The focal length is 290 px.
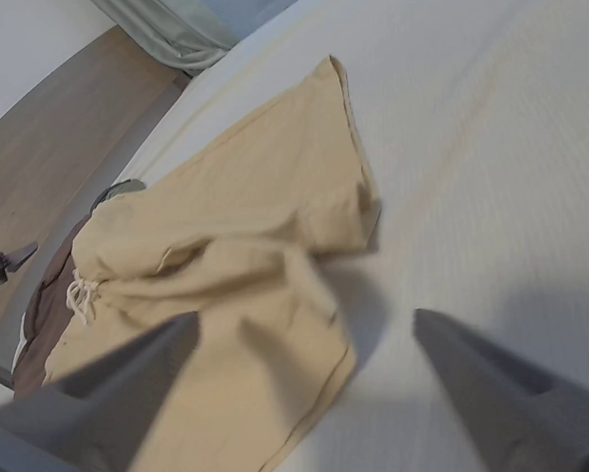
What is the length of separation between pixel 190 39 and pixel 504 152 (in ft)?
4.397

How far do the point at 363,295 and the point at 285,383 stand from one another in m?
0.047

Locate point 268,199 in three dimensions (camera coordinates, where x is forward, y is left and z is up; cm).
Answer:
(19.2, 1.7, 2.4)

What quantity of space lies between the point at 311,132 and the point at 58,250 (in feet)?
2.091

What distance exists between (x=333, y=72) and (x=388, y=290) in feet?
0.672

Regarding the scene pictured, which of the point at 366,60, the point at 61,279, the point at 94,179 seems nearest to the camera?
the point at 366,60

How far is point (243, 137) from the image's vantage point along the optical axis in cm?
29.4

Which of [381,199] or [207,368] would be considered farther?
[207,368]

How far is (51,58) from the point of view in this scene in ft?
2.677

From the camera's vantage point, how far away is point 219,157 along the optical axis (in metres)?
0.309

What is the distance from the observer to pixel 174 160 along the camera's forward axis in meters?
0.474

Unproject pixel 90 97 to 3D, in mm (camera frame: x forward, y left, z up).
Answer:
(915, 806, 494)

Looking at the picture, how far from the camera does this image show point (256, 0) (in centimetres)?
96.0

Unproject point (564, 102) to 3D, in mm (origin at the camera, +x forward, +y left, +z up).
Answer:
(80, -107, 46)

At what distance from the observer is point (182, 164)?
1.292ft

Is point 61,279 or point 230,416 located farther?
point 61,279

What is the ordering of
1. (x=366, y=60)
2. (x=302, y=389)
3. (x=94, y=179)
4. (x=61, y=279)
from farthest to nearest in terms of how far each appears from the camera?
(x=94, y=179) → (x=61, y=279) → (x=366, y=60) → (x=302, y=389)

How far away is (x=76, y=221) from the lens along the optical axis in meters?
0.879

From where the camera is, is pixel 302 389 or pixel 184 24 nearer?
pixel 302 389

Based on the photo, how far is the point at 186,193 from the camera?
12.51 inches

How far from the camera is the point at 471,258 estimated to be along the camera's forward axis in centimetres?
8.9

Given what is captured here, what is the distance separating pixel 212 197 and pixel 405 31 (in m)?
0.221

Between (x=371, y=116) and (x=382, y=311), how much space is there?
118 millimetres
